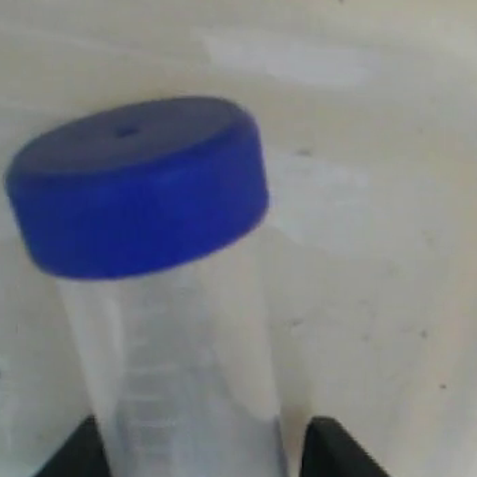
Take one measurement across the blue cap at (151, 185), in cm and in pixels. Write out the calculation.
Real size ≈ 3.3 cm
Edge pixels: (17, 215), (264, 161)
Size in pixels = √((264 - 17)² + (215 - 161)²) = 253 px
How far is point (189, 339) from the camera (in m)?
0.097
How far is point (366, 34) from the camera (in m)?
0.100
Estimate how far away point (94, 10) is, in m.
0.097
